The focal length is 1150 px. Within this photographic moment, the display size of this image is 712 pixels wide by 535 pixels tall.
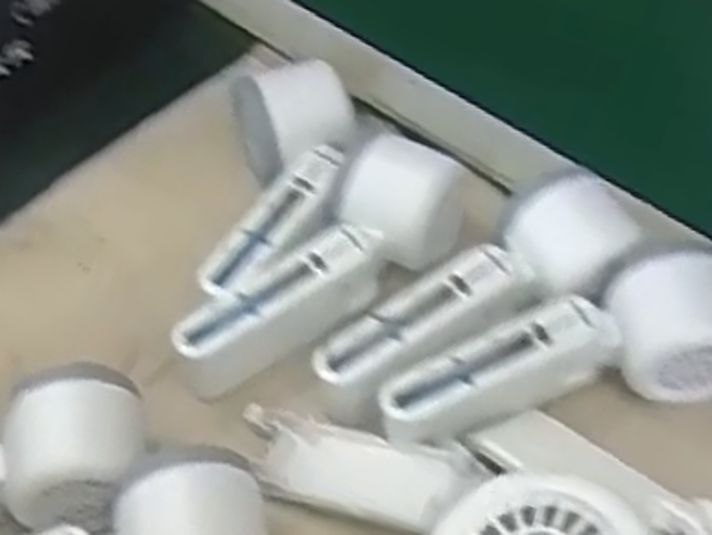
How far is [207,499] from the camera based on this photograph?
449 mm

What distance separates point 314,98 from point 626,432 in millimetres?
226

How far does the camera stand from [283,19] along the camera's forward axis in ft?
2.285

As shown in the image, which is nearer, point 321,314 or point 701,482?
point 701,482

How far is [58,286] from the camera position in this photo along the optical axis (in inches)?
22.66

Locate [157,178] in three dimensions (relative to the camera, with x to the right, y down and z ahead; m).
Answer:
(-0.107, -0.048, 0.617)

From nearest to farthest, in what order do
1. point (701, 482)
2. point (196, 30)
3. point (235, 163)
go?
1. point (701, 482)
2. point (235, 163)
3. point (196, 30)

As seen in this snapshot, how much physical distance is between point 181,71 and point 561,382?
1.134 feet

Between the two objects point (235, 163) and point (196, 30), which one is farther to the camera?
point (196, 30)

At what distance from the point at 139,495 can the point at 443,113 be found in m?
0.296

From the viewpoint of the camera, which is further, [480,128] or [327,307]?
[480,128]

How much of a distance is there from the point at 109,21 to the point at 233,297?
26.6cm

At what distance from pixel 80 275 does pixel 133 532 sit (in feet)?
0.578

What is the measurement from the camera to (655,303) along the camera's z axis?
0.501m

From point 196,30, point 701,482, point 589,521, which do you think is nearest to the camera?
point 589,521

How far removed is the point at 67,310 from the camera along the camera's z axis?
0.568 m

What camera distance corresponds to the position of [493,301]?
51.9 centimetres

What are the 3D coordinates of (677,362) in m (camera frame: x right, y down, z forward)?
(0.138, 0.041, 0.499)

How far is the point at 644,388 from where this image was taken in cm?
50.0

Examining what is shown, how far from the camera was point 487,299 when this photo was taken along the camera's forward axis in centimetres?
51.8

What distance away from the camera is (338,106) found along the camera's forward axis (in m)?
0.592

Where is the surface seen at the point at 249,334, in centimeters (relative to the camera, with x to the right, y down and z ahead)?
(-4.8, 3.0, 52.1)

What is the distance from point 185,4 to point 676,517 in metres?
0.446
